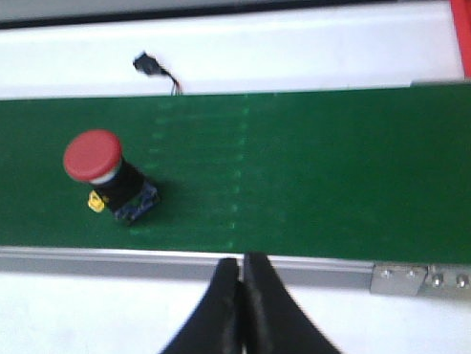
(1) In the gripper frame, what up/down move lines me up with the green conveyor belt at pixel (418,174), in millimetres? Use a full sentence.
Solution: For the arm to point straight at the green conveyor belt at pixel (418,174), its up/down shift in the tool frame is 53 millimetres down.
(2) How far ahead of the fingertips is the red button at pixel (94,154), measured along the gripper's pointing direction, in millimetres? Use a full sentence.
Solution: The forward offset of the red button at pixel (94,154) from the gripper's fingertips along the gripper's pointing direction is 191 millimetres.
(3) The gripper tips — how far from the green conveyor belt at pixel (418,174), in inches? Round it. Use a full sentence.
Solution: Right now, the green conveyor belt at pixel (418,174) is 10 inches from the gripper tips.
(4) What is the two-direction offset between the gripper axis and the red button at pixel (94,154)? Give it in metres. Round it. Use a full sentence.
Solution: To line the gripper up with the red button at pixel (94,154) in its own frame, it should move 0.10 metres left and 0.03 metres down.
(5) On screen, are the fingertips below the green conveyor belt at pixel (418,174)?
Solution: Yes.
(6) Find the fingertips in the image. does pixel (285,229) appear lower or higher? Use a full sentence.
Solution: In the image, pixel (285,229) appears higher than the fingertips.
